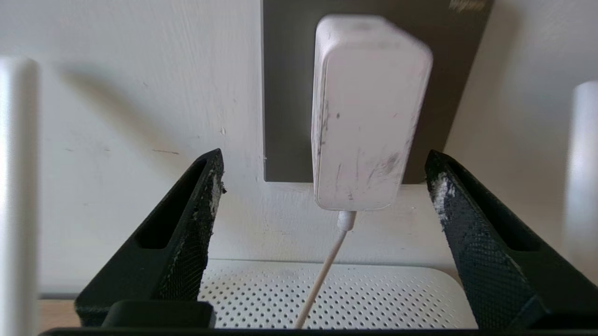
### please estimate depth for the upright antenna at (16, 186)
12.9 centimeters.

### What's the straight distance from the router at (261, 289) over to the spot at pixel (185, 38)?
14.7 centimeters.

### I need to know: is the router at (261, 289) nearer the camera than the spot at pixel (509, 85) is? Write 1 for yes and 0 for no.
0

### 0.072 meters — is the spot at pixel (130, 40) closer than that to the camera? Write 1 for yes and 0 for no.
0

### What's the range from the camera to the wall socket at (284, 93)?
13.9 centimeters.

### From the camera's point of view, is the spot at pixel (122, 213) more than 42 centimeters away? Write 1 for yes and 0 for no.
0

